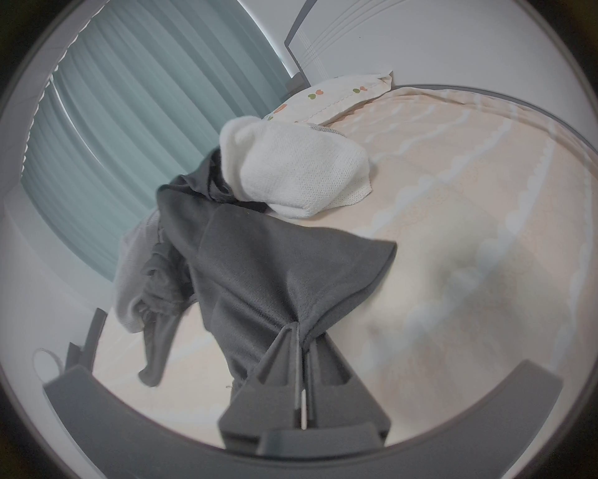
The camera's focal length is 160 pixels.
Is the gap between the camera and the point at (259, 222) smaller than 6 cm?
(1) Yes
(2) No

(2) No

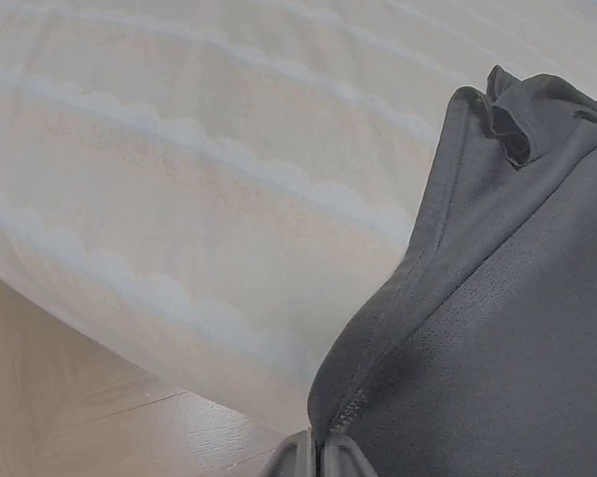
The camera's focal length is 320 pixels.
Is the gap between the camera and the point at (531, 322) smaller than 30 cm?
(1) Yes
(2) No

(1) Yes

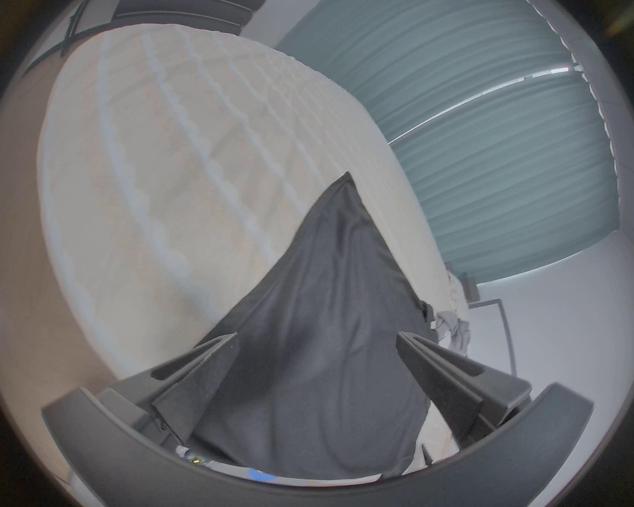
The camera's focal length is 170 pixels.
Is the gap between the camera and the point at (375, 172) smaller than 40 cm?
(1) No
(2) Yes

(1) No

